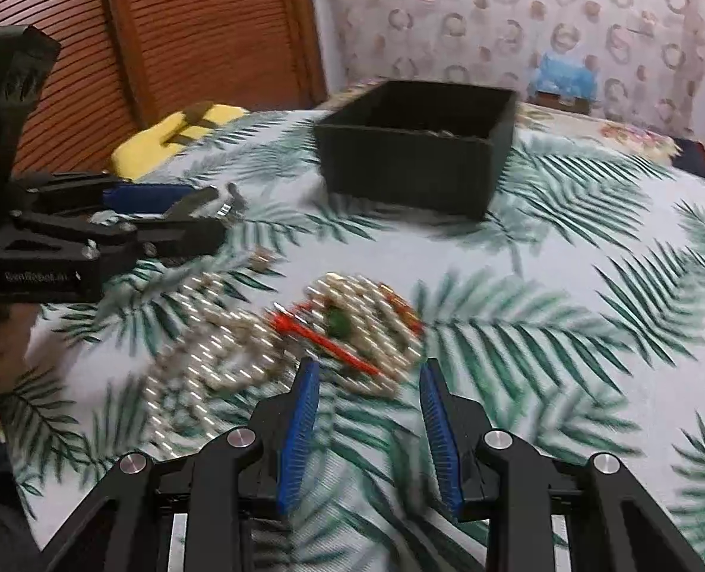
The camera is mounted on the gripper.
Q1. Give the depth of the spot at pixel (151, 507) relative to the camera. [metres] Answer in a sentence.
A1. The spot at pixel (151, 507) sits 0.059 m from the camera.

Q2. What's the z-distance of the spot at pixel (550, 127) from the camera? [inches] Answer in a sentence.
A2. The spot at pixel (550, 127) is at a depth of 39.3 in.

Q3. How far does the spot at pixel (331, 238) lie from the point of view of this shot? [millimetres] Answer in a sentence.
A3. The spot at pixel (331, 238) lies at roughly 234 mm from the camera.

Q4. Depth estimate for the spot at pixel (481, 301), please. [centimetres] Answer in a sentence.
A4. Relative to the camera, the spot at pixel (481, 301) sits at a depth of 17.8 cm.

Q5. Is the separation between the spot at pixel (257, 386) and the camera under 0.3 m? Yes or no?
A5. Yes.

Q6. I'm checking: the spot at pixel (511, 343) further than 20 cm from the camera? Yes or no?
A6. No.

